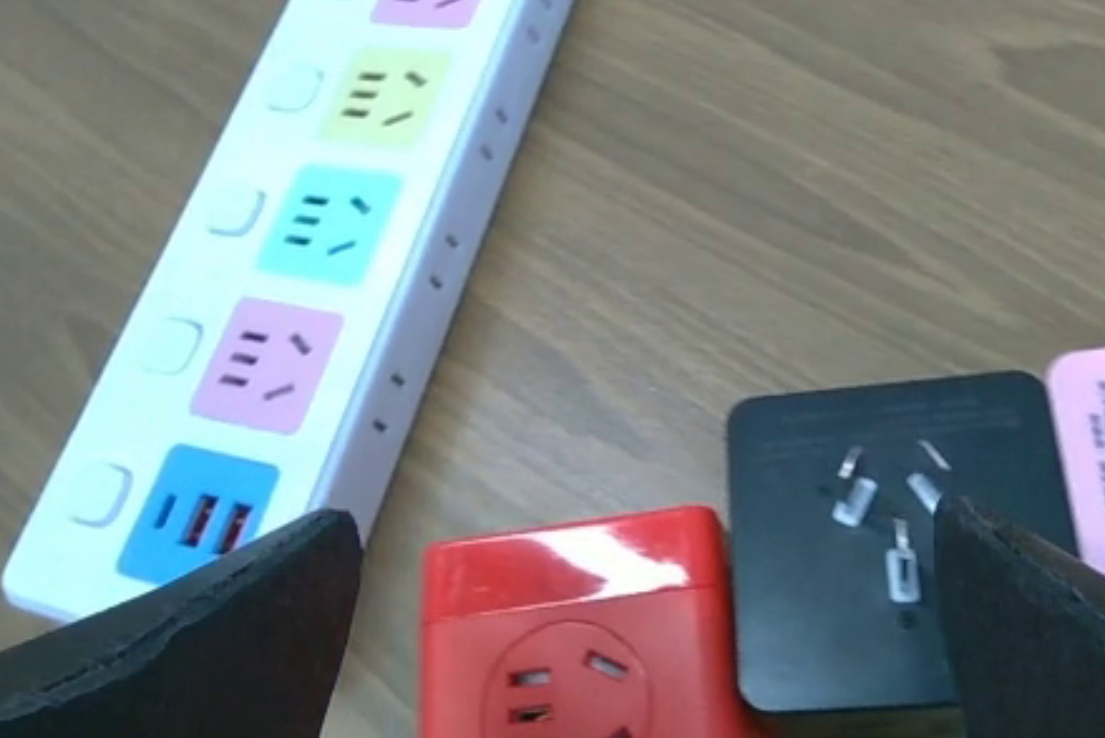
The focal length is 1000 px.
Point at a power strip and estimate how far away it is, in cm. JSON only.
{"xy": [255, 396], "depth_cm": 24.8}
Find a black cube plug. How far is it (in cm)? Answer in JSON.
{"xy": [841, 477], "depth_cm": 18.1}
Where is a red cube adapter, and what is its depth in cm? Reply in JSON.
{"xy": [590, 731], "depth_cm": 17.0}
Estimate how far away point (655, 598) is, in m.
0.176
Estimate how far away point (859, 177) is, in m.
0.272
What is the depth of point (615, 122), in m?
0.296
